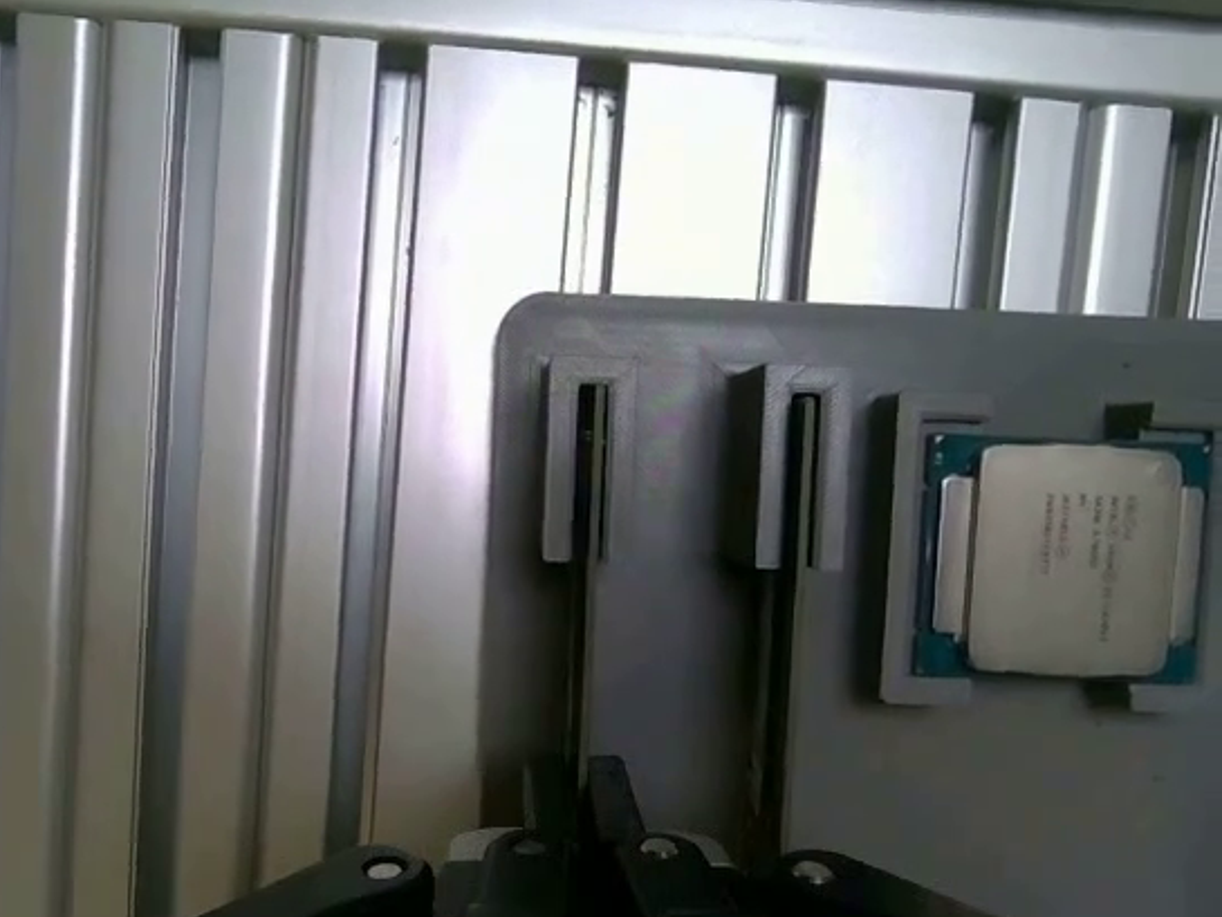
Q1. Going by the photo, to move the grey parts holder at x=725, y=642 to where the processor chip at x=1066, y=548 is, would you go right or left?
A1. right

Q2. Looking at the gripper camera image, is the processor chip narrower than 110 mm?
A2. Yes.

